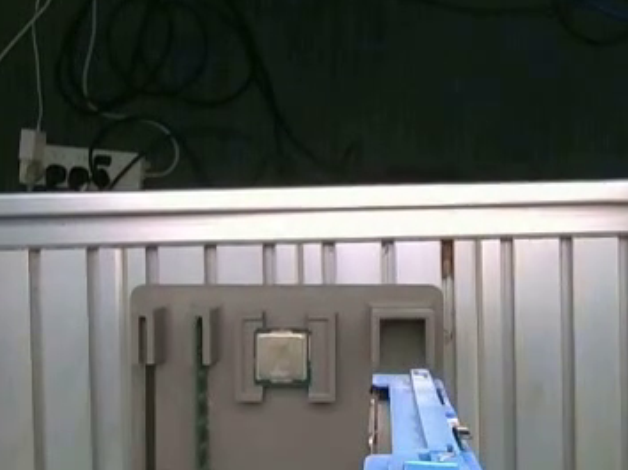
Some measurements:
[request] Range to the disk at pixel (x=421, y=435)? Answer in centimetres. Leave out the unit.
[reply] 16.9
[request] Tell me if the memory stick at pixel (x=201, y=417) is nearer to the camera than 90 cm.
[reply] yes
[request] What's the camera's distance to the point at (x=618, y=7)? Answer in centimetres. Leave out the unit.
[reply] 124.9
[request] Checking: how far is the processor chip at pixel (x=282, y=357) from my camera right now? Answer in centimetres. Leave out the unit.
[reply] 45.0
[request] So how far is the memory stick at pixel (x=201, y=417) from the disk at pixel (x=421, y=435)? Answer in centimetres. Leave out the unit.
[reply] 30.8
[request] Say whether the grey holder plate at pixel (x=176, y=329) is located less than 70 cm from the camera that shot this.
[reply] yes
[request] Tell me how far it is between the point at (x=62, y=250) and the empty pocket at pixel (x=405, y=337). Answer in centimetres. Leave out the unit.
[reply] 23.5
[request] How distant is the grey holder plate at pixel (x=176, y=329) from the processor chip at pixel (x=282, y=357)? Answer in centimetres. Leave out the unit.
[reply] 7.3
